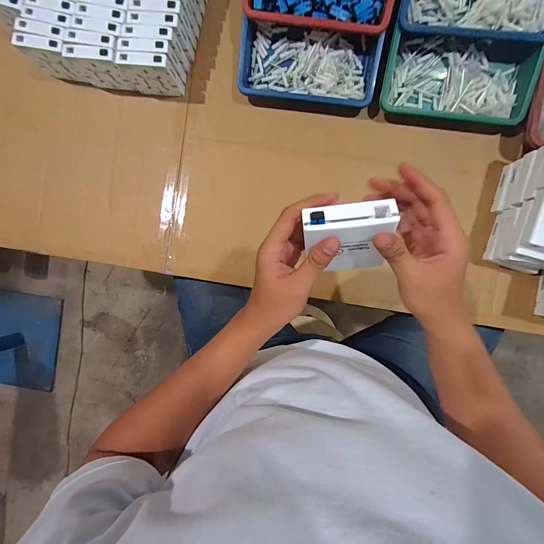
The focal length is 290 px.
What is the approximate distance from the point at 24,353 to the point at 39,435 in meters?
0.467

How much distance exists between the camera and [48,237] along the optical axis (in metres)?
0.566

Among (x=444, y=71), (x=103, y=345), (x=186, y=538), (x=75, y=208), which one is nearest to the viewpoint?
(x=186, y=538)

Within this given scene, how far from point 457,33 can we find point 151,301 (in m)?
1.327

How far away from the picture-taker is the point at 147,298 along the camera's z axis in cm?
133.3

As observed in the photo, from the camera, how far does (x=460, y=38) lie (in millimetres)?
476

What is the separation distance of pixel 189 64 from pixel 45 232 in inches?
16.99

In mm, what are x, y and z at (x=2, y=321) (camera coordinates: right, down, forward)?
(-1245, 228, 1319)

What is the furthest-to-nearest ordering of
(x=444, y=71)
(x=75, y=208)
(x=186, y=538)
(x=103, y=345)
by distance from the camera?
(x=103, y=345) > (x=75, y=208) > (x=444, y=71) > (x=186, y=538)

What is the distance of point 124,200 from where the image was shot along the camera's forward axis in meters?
0.568

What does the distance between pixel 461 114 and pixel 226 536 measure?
2.104 feet

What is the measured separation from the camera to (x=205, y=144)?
549 mm

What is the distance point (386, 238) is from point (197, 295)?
41.8 centimetres

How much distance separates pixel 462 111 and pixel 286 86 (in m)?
0.313

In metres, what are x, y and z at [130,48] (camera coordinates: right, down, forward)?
(-0.233, -0.368, 0.469)

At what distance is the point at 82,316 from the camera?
4.375ft

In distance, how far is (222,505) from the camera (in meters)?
0.175

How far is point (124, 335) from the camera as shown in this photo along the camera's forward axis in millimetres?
1324

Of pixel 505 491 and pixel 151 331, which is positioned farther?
pixel 151 331

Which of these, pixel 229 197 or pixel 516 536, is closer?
pixel 516 536

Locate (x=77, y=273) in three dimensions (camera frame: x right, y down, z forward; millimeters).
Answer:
(-903, 7, 1326)

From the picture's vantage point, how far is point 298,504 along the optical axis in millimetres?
174

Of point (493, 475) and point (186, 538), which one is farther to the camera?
point (493, 475)
